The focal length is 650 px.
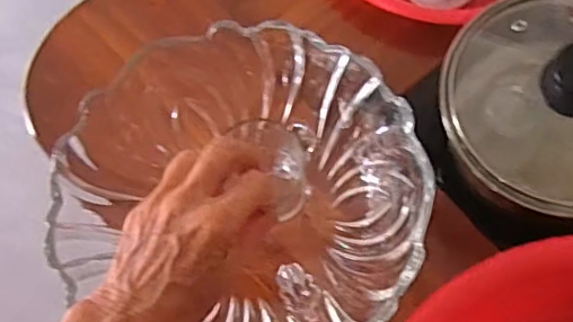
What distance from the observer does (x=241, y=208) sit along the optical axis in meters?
0.350

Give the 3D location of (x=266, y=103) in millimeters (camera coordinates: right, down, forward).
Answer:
(-14, -42, 480)

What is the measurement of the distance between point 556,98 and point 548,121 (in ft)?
0.184

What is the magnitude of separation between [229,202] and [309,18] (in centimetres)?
26.4

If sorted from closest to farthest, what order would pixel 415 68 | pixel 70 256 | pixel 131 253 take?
pixel 131 253, pixel 70 256, pixel 415 68

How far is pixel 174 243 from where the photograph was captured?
0.347 metres

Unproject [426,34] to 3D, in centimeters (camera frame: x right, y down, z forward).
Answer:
(12.1, -10.9, 55.7)

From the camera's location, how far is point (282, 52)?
1.549 feet

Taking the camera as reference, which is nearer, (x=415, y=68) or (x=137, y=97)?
(x=137, y=97)

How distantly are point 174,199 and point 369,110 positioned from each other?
0.522ft

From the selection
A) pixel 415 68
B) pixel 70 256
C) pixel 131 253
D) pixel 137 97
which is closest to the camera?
pixel 131 253

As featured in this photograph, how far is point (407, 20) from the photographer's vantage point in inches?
22.07

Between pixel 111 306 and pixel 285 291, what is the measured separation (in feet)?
0.466

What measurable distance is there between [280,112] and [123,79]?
0.110 m

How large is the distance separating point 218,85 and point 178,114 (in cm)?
3.5

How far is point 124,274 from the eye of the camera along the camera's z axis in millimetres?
352

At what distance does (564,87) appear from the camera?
38.7 cm

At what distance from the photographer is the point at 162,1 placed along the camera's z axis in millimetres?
572

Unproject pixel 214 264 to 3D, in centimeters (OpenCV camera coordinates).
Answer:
(-3.8, 5.5, 34.8)

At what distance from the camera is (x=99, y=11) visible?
574 mm

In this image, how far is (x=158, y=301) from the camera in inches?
13.33

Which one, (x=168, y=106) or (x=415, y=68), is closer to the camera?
(x=168, y=106)

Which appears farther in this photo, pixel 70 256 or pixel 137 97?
pixel 137 97
